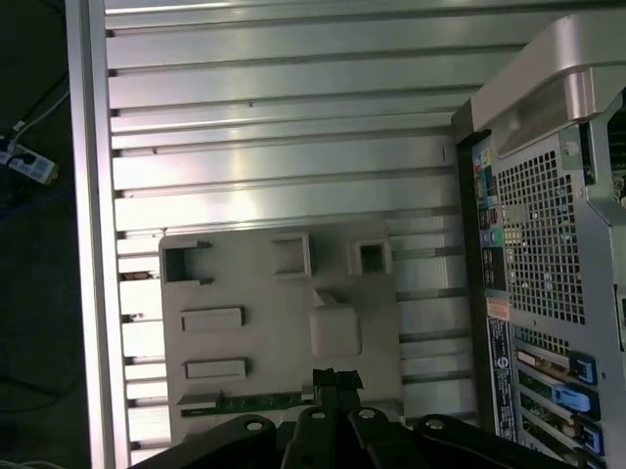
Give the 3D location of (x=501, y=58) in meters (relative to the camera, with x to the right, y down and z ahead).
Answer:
(0.187, -0.179, 0.379)

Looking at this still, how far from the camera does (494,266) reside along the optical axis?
333mm

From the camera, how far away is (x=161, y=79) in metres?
0.372

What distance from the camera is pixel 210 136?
14.63 inches

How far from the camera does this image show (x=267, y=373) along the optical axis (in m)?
0.356

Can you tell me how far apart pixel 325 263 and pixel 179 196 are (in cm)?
15.2

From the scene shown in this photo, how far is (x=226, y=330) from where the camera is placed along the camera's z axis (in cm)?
35.6

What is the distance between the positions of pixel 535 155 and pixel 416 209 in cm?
12.5

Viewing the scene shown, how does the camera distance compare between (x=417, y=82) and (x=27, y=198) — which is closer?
(x=417, y=82)

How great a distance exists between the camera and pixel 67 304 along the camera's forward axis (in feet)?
3.858

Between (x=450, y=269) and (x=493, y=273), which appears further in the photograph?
(x=450, y=269)

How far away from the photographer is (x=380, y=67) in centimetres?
37.7

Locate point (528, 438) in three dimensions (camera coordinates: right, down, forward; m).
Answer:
(0.187, 0.172, 0.331)

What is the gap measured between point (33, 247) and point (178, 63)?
3.626 feet

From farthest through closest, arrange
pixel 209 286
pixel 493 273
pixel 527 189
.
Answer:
pixel 209 286
pixel 493 273
pixel 527 189

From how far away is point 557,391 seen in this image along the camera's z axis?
247mm

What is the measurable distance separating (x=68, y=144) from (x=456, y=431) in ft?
4.598

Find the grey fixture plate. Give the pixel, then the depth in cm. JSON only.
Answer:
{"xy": [285, 294], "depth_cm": 35.9}
